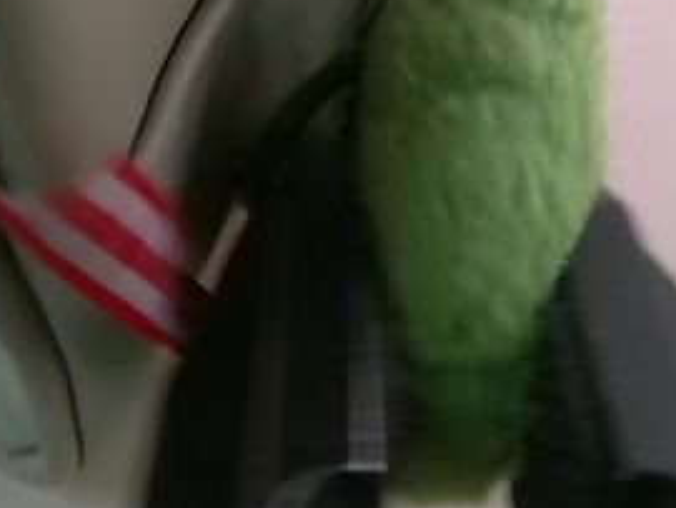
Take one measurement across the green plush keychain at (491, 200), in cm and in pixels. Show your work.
Actual size ≈ 1.6 cm
Opposite edges: (366, 200), (594, 200)
Size in the image = 594 − 366 = 228 px
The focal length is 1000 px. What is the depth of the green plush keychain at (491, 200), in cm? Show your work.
Distance from the camera = focal length × actual size / size in the image = 1000 × 1.6 / 228 = 7.0 cm
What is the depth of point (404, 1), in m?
0.08
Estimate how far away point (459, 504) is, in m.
0.07
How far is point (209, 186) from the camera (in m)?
0.07
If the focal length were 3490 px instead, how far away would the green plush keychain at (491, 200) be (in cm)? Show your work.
Distance from the camera = focal length × actual size / size in the image = 3490 × 1.6 / 228 = 24.5 cm
